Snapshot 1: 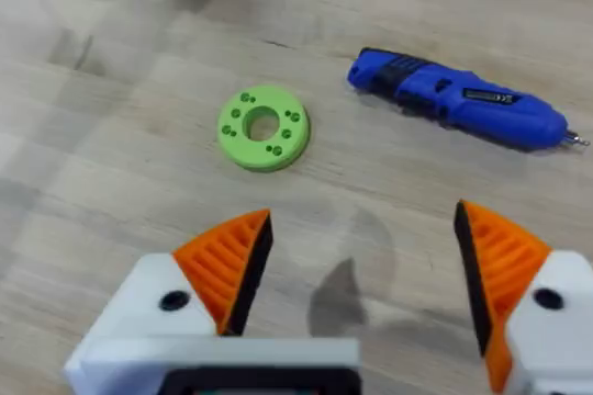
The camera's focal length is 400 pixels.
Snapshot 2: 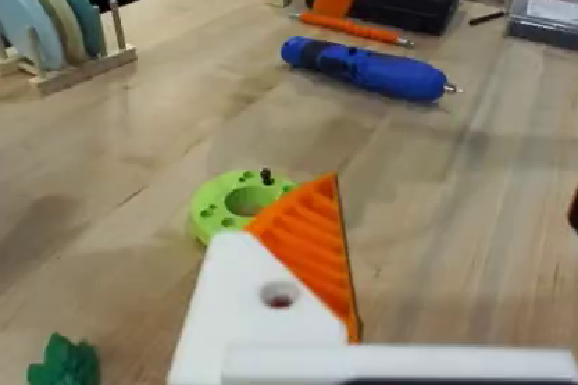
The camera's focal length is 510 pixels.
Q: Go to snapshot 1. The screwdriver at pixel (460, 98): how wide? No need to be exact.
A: roughly 51 mm
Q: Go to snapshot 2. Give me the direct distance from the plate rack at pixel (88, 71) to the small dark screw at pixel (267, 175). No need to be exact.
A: I get 297 mm.
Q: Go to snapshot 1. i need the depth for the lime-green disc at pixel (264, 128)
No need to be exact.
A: I'd estimate 416 mm.
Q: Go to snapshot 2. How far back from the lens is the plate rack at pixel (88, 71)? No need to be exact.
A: I'd estimate 571 mm.
